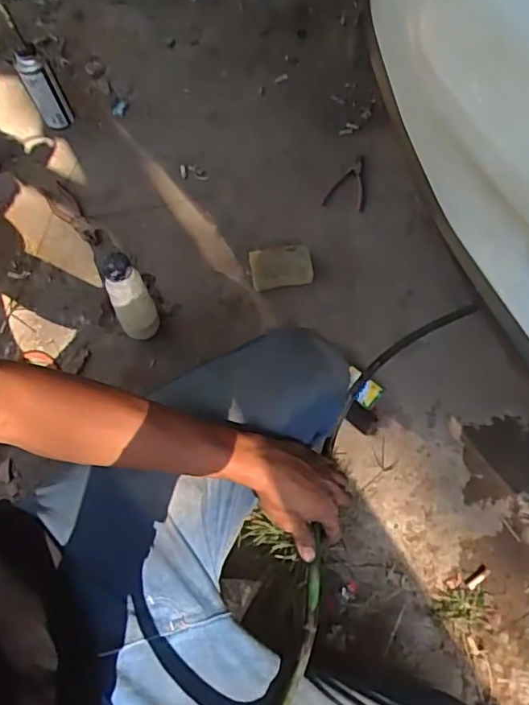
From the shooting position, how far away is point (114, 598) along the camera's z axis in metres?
0.554

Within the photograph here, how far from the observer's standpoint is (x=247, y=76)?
4.384ft

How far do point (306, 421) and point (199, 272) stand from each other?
50.5cm

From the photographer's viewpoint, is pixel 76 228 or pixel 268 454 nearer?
pixel 268 454

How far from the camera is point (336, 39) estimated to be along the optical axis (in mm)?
1335

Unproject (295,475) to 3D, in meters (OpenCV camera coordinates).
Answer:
(0.032, 0.126, 0.587)

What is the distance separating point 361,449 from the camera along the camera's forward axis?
86.0 cm

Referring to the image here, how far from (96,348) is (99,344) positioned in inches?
0.51

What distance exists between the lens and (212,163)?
3.956 feet

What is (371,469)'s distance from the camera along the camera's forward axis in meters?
0.846

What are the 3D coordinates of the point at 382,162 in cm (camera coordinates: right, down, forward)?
(23.1, -37.3, 112.6)

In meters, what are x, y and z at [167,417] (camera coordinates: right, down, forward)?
(-0.094, 0.062, 0.552)

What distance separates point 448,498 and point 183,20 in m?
1.333

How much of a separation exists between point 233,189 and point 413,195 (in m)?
0.362

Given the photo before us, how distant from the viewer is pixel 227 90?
133.8 centimetres

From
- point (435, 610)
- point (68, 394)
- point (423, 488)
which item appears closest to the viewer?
point (68, 394)

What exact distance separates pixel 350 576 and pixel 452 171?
552 mm

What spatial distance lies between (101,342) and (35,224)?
0.327 m

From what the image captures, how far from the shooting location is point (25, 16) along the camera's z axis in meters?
1.507

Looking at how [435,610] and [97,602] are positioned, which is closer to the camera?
[97,602]

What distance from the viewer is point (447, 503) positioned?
0.812 meters

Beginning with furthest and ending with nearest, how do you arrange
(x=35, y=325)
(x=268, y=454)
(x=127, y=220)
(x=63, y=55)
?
(x=63, y=55) → (x=127, y=220) → (x=35, y=325) → (x=268, y=454)

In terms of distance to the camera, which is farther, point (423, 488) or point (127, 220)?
point (127, 220)
